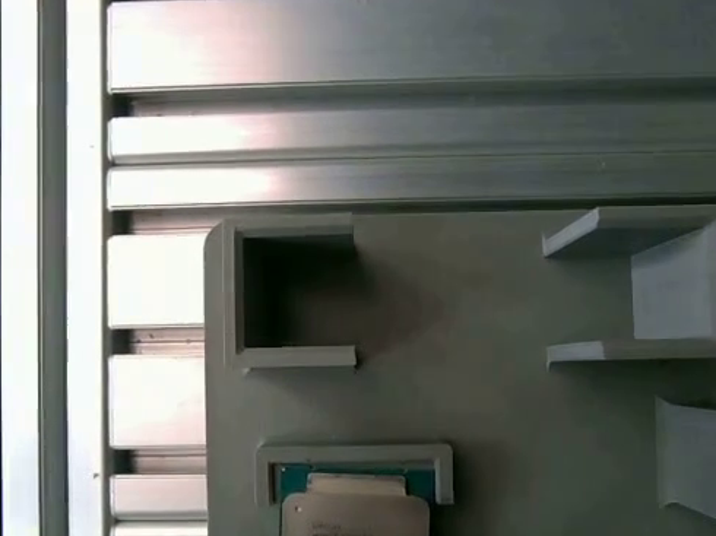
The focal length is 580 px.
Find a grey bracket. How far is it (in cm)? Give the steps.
Location: (677, 244)
Opposite edges: (635, 208), (641, 358)
Size in pixels = sqrt((641 - 635)**2 + (358 - 208)**2) = 150 px
Actual size ~ 3.8 cm
Depth = focal length * actual size / size in pixels = 580 * 3.8 / 150 = 14.7 cm
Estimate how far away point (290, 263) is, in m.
0.181
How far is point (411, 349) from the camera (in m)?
0.183
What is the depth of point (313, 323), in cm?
18.4
